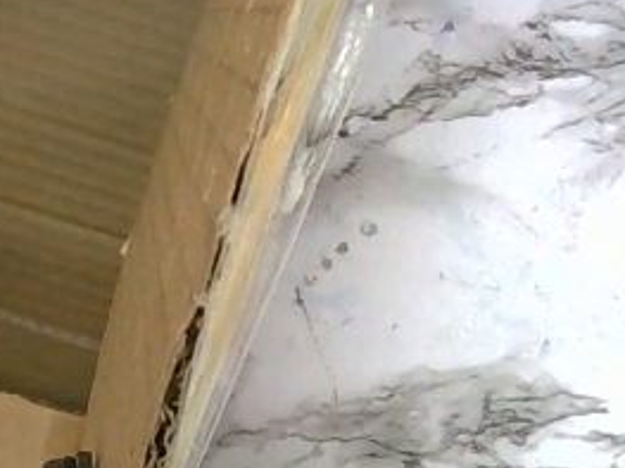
> I'd like to know the distance between the spot at pixel (x=393, y=443) and the spot at pixel (x=623, y=134). [cm]
13.0
> How far back from the lens is the spot at pixel (x=238, y=243)? [cm]
10.0
> How far apart, point to point, are the spot at pixel (x=238, y=243) and the spot at pixel (x=440, y=203)? [cm]
25.1
> what depth is the spot at pixel (x=440, y=203) at
[cm]
34.5
> I want to know how far the spot at pixel (x=571, y=70) is from the camera. [cm]
34.2
> What is the direct line distance between the spot at pixel (x=611, y=93) and the spot at pixel (x=571, y=70)? [cm]
1.5
> How far off is the spot at pixel (x=623, y=134) from whoever took this picture? [cm]
33.7
